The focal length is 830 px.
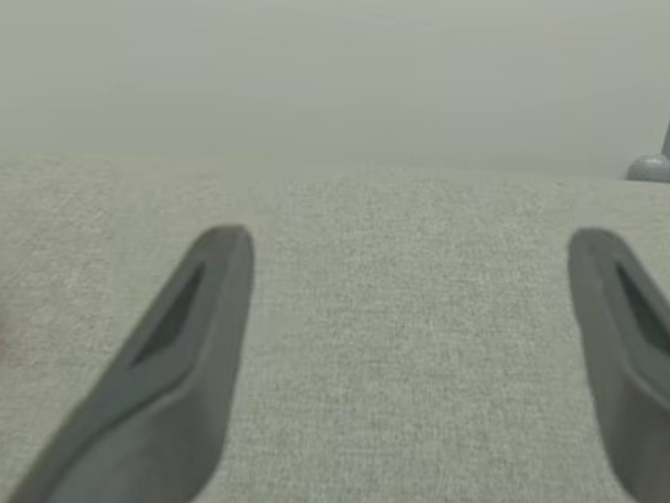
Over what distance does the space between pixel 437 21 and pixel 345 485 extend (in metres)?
0.498

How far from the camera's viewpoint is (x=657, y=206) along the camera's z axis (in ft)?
1.320

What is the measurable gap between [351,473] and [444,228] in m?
0.151

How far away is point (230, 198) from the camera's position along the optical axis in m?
0.402

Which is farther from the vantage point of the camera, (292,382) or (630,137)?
(630,137)

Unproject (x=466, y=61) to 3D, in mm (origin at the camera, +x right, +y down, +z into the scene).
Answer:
(112, -161, 683)

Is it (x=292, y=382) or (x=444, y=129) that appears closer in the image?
(x=292, y=382)

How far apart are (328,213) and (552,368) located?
139 millimetres

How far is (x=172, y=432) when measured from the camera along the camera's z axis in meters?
0.082

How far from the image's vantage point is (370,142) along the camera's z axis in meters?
0.736

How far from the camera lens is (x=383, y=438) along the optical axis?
0.867 feet

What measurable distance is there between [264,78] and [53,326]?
441 mm

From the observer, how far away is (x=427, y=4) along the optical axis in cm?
66.0

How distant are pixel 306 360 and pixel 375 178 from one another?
5.98 inches

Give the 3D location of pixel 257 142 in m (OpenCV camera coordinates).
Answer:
(-0.068, -0.098, 0.748)

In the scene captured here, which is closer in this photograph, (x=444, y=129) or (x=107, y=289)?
(x=107, y=289)

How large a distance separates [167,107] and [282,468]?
53.7 cm

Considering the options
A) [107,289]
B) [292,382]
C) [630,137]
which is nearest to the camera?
[292,382]

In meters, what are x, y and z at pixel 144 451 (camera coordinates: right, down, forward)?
(-0.017, 0.018, 0.078)

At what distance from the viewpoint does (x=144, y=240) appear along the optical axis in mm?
364

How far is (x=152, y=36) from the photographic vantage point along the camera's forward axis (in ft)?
2.310

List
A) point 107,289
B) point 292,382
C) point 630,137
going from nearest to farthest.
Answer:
point 292,382
point 107,289
point 630,137

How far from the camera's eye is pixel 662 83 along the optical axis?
0.678m
